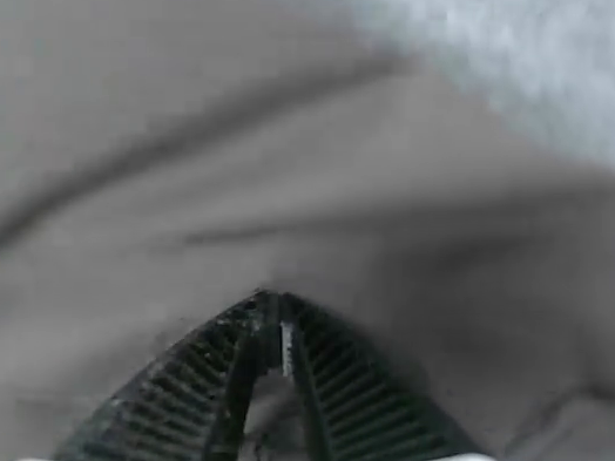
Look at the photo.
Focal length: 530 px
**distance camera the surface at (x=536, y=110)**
approx. 4.5 in

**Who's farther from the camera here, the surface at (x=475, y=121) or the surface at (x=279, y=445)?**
the surface at (x=279, y=445)

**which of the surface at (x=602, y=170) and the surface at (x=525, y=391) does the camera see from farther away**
the surface at (x=525, y=391)

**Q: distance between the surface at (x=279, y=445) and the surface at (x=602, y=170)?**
approx. 4.1 in

